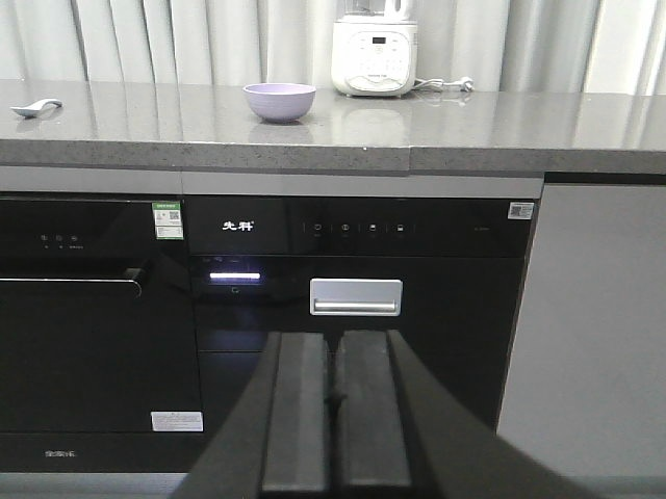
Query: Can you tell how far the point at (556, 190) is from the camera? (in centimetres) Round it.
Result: Roughly 86 centimetres.
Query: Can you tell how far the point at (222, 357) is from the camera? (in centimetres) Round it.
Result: Roughly 98 centimetres.
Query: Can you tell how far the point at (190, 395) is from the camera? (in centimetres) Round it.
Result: Roughly 101 centimetres.
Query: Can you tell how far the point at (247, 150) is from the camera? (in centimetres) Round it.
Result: Roughly 81 centimetres.
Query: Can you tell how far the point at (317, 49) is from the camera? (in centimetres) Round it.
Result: Roughly 136 centimetres.
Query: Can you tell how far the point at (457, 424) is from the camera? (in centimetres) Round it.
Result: Roughly 8 centimetres.
